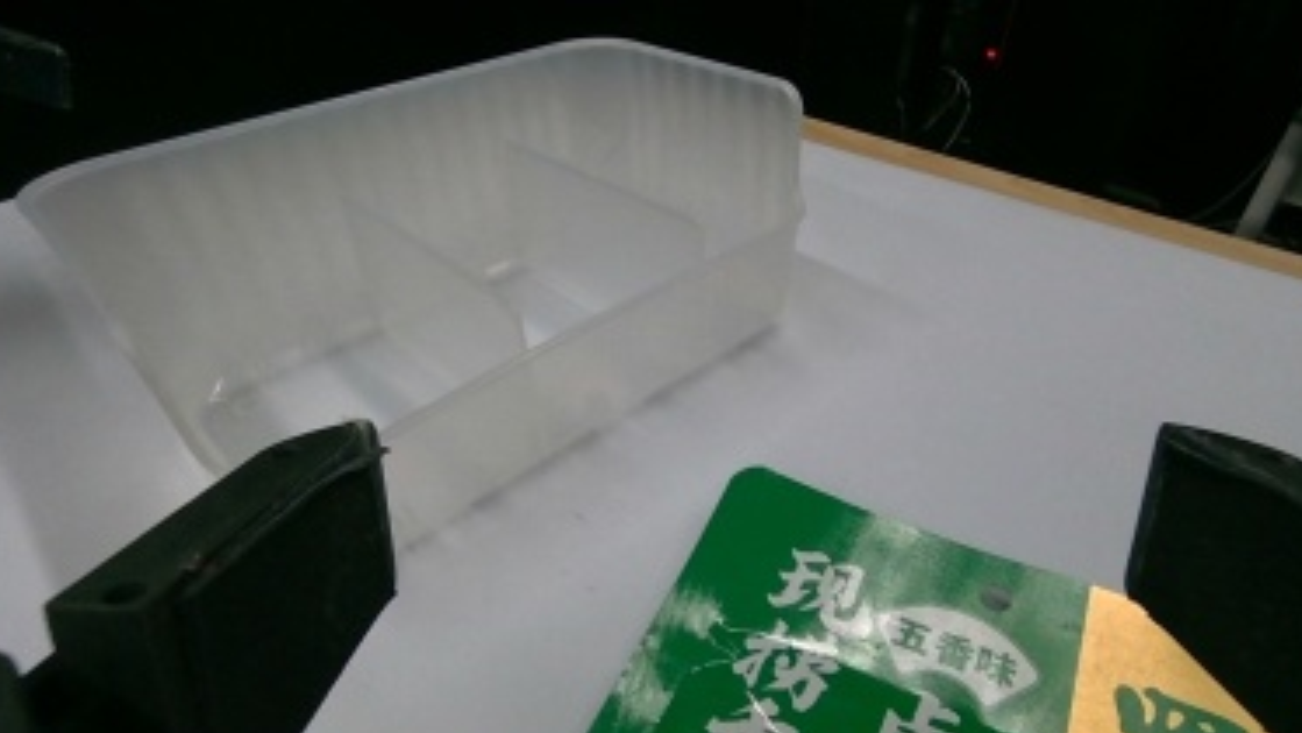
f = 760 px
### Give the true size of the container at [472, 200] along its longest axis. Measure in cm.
around 24.7 centimetres

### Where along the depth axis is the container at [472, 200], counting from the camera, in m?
around 0.333 metres

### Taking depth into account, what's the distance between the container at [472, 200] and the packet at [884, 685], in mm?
around 261 millimetres

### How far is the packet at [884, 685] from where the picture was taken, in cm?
around 18.7 centimetres

